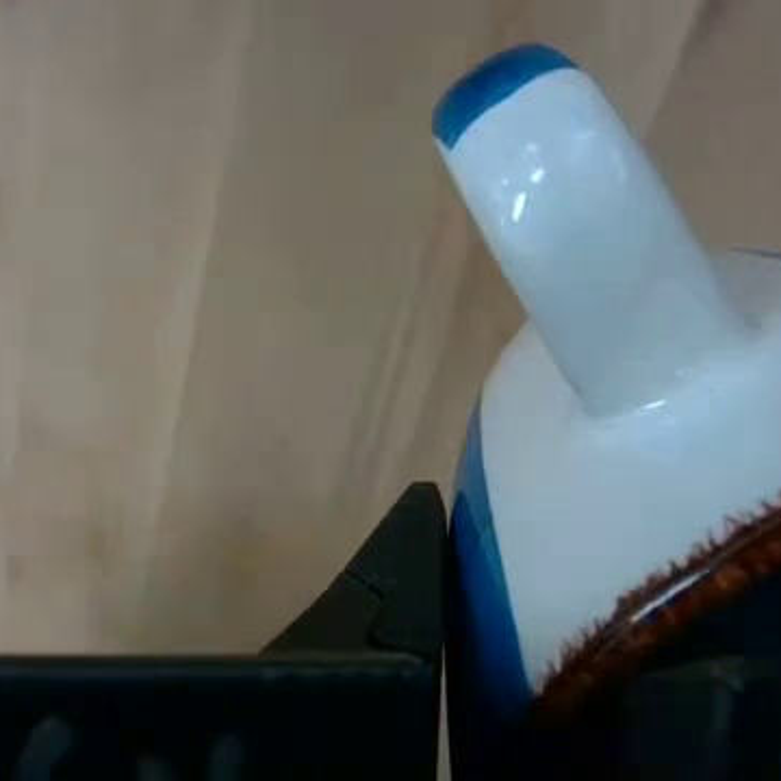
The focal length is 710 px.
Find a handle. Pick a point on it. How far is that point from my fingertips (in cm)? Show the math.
Where the fingertips would meet: at (467, 520), depth ≈ 11.0 cm
Handle: at (571, 218), depth ≈ 6.0 cm
Ahead = object depth − fingertip depth = 6.0 − 11.0 = -5.0 cm
Right of the fingertips ≈ 0.4 cm
Down from the fingertips ≈ -3.4 cm
Straight-line distance = √(ahead² + right² + down²) = √((-5.0)² + 0.4² + (-3.4)²) = 6.1 cm
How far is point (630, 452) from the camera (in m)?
0.062
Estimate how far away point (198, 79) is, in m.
0.160
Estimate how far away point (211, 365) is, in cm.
18.7
